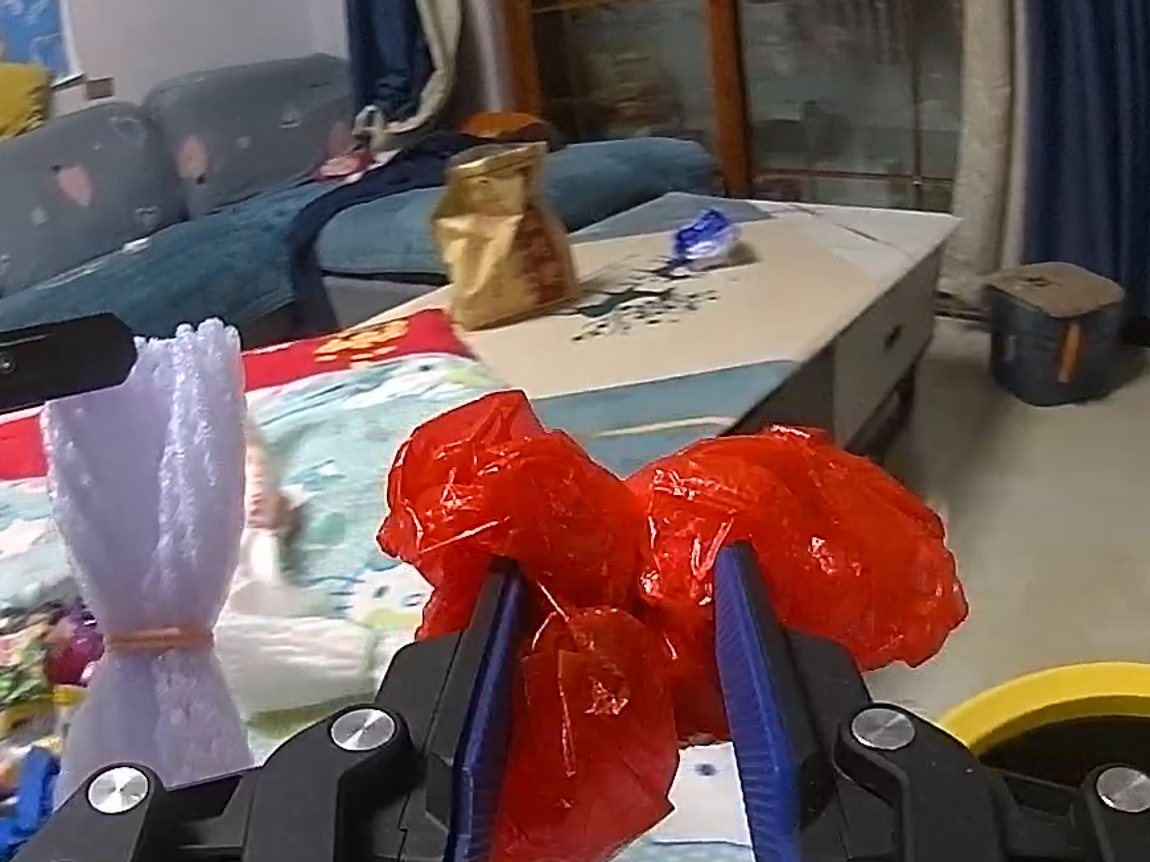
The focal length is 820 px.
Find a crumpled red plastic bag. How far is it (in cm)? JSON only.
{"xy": [796, 531], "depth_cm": 13.7}
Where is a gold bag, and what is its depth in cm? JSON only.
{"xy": [499, 240], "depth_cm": 113.7}
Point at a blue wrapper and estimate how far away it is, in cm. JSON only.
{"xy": [704, 234], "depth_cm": 133.8}
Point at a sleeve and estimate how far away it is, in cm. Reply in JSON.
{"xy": [156, 498], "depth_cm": 17.7}
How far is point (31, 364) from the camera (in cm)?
15.2
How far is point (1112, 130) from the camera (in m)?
1.572
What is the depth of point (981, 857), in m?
0.058
